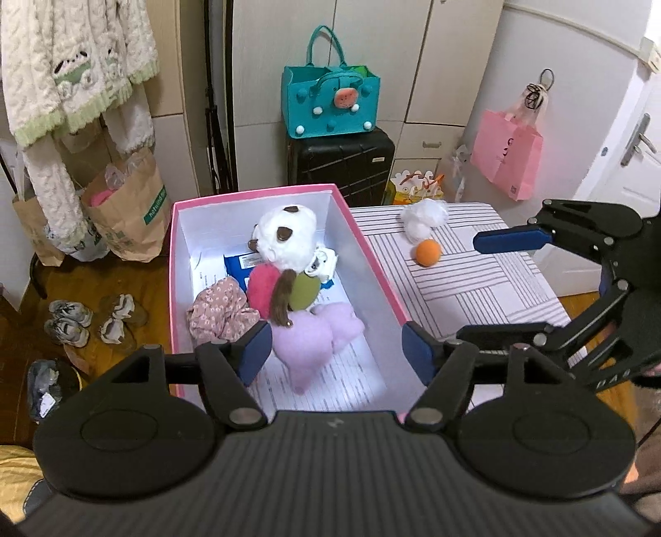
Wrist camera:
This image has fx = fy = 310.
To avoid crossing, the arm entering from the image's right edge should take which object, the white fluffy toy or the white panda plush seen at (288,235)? the white fluffy toy
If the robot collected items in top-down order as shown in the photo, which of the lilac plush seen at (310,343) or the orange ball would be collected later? the lilac plush
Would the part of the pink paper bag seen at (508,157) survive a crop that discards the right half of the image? no
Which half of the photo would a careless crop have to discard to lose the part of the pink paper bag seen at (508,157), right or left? right
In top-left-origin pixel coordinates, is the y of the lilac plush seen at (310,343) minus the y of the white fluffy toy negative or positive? positive
